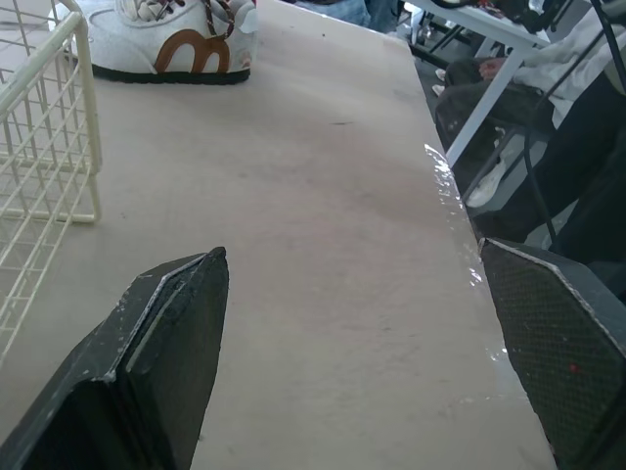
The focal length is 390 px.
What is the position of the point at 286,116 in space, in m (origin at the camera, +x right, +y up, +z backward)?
(-0.024, 0.098, -0.330)

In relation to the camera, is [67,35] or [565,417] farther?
[67,35]

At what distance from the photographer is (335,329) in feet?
0.638

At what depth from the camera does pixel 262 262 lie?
213mm

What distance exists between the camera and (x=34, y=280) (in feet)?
0.563

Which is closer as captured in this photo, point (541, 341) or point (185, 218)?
point (541, 341)

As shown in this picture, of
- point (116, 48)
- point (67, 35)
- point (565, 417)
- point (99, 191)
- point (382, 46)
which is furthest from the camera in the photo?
point (382, 46)

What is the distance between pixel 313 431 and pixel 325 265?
0.297 ft

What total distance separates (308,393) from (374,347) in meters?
0.042

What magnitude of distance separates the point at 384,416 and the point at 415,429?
0.014 meters

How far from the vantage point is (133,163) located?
9.47 inches

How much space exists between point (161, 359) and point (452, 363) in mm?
170

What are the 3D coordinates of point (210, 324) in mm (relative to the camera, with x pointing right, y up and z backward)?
(-23, -20, -85)

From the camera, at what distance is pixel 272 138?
30.1 centimetres

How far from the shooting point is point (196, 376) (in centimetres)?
7.5

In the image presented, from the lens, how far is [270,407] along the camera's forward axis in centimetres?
16.0

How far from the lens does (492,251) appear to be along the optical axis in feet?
0.313

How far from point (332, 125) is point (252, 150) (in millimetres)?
88

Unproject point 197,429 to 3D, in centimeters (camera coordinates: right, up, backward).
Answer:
(-2.3, -3.8, -7.4)

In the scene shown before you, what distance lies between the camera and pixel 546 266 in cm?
7.5

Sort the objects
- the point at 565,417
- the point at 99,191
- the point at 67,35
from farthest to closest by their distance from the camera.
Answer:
the point at 99,191, the point at 67,35, the point at 565,417

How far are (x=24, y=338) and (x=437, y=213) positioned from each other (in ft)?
0.824
